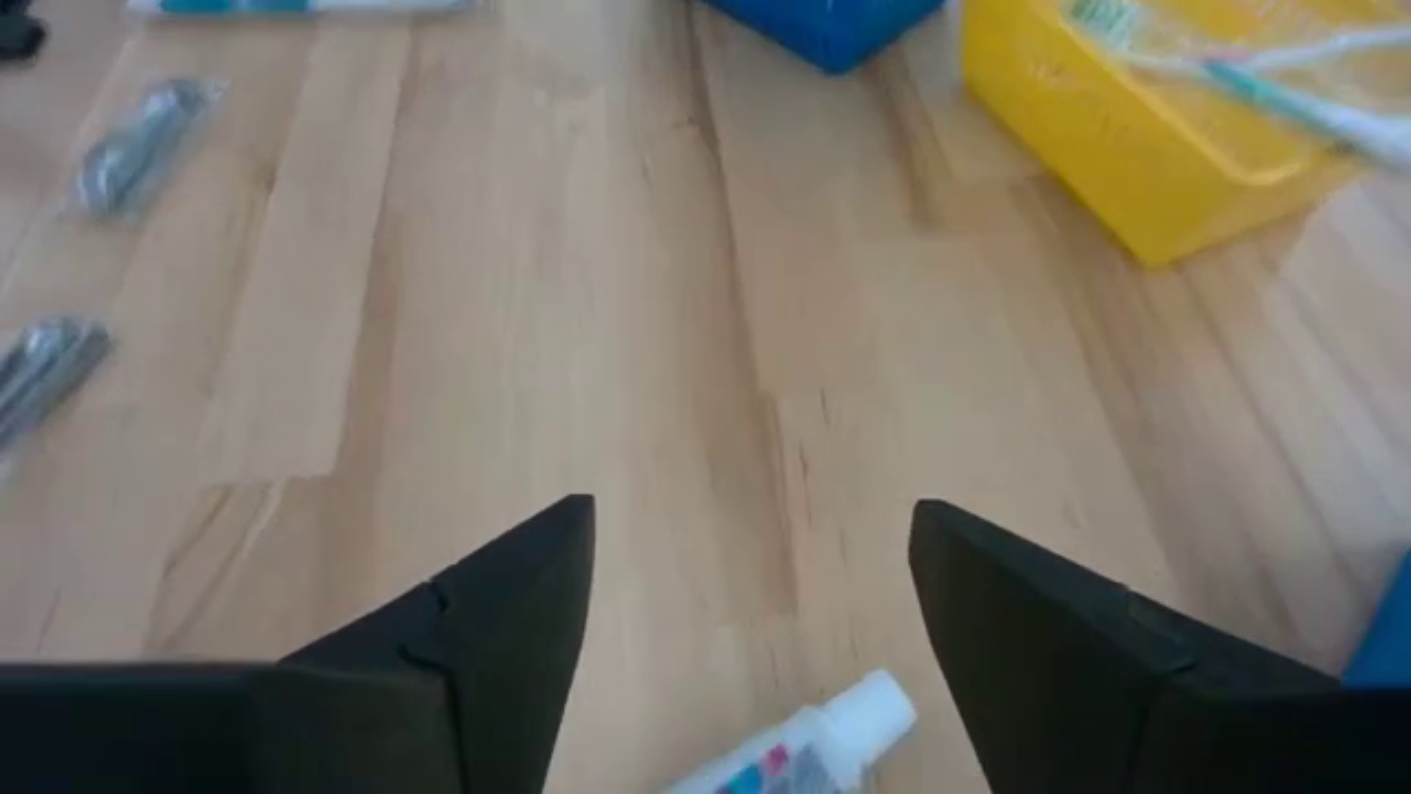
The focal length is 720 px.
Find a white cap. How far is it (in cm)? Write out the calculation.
Position in the image: (869, 713)
Endpoints: (841, 740), (903, 690)
Span in pixels = √((903 - 841)² + (740 - 690)²) = 80 px
Actual span ≈ 2.0 cm
Depth = focal length · actual span / span in pixels = 720 · 2.0 / 80 = 18.0 cm
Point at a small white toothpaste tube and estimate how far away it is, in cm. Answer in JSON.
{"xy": [810, 757], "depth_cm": 16.5}
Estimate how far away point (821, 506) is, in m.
0.218
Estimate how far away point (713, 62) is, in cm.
32.9
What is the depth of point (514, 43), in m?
0.338
